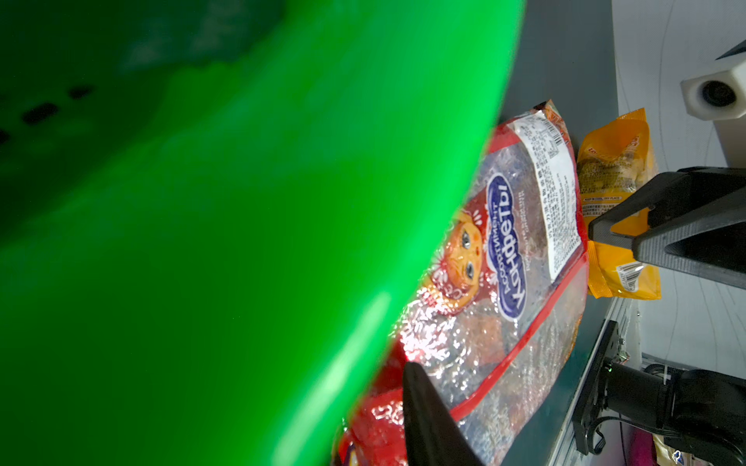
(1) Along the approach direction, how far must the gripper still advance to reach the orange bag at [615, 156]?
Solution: about 209 mm
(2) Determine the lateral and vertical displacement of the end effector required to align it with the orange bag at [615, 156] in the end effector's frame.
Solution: 254 mm right and 28 mm up
